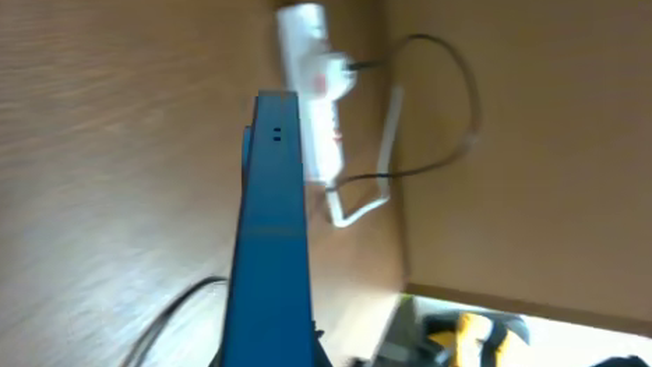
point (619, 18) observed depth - 70.6 cm
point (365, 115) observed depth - 75.6 cm
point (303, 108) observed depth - 53.3 cm
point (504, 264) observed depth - 92.6 cm
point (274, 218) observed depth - 9.9 cm
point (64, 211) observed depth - 26.7 cm
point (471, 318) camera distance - 260.0 cm
